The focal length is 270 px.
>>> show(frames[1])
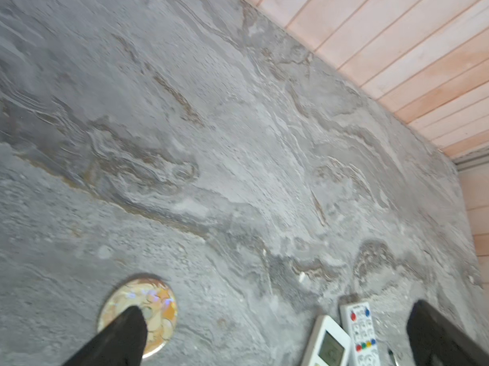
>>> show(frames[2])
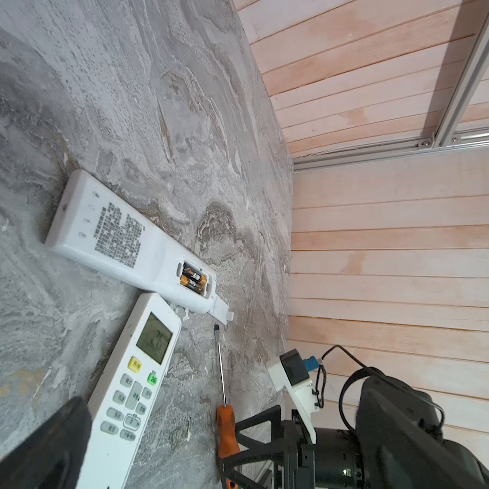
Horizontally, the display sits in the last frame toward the left.
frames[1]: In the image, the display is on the right.
